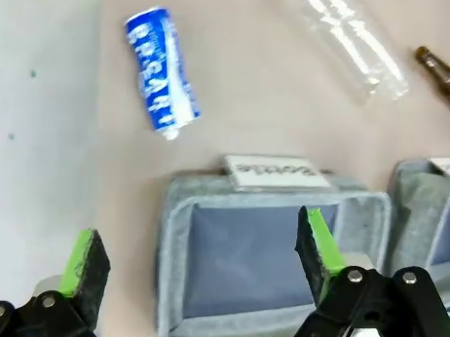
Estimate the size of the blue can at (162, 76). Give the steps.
Physical size: about 13.1 cm
Endpoints: (144, 11), (178, 130)
Size in pixels = sqrt((178 - 144)^2 + (130 - 11)^2) = 124 px
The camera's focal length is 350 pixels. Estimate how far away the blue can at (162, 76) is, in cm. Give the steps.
Distance from the camera = focal length * physical size / size in pixels = 350 * 13.1 / 124 = 37.0 cm
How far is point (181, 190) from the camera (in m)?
0.369
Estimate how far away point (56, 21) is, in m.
1.204
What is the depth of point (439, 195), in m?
0.369
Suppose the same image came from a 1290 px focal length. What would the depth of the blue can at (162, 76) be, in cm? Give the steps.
Distance from the camera = focal length * physical size / size in pixels = 1290 * 13.1 / 124 = 136.3 cm
